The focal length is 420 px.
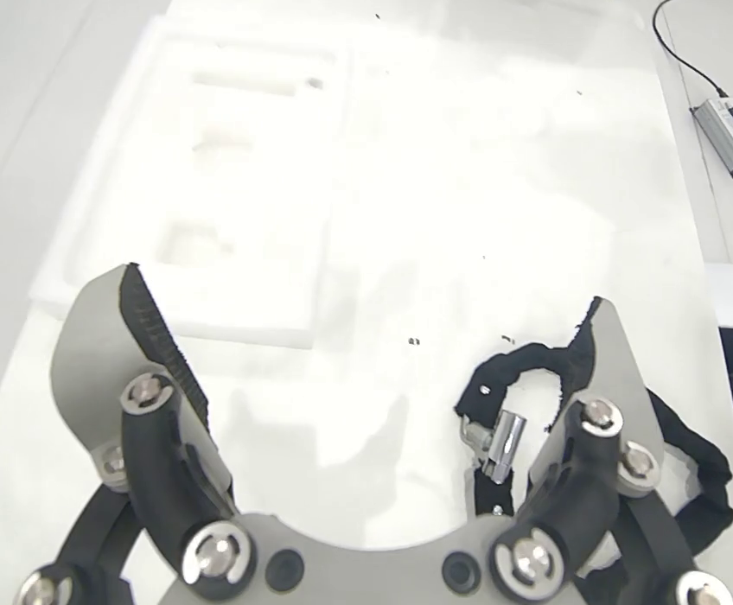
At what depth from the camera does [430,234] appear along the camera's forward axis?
377 mm

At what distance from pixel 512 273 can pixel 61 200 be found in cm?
110.9

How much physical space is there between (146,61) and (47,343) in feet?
0.870

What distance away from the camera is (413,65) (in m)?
0.449

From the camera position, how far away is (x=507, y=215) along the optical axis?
15.42 inches

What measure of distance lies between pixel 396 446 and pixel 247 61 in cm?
38.1

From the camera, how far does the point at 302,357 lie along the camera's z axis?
1.080ft

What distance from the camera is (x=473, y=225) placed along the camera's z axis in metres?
0.385

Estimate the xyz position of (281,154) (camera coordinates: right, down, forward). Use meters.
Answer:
(-0.075, -0.130, 0.359)

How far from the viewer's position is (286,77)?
0.391m

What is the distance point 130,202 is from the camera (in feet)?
1.076

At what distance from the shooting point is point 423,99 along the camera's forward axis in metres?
0.433

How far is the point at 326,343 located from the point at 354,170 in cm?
17.2

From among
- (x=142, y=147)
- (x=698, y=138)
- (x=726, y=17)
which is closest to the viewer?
(x=142, y=147)

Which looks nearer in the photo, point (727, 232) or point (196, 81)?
point (196, 81)

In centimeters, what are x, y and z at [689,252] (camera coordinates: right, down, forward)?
(32.6, -4.9, 39.6)

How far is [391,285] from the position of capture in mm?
357

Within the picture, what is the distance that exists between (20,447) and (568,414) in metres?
0.351

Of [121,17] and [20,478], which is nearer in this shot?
[20,478]

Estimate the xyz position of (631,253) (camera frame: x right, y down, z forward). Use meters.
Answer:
(0.259, -0.047, 0.390)

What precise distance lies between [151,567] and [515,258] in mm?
364

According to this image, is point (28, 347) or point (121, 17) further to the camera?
point (121, 17)

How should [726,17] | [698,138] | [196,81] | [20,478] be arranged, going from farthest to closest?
[726,17]
[698,138]
[196,81]
[20,478]
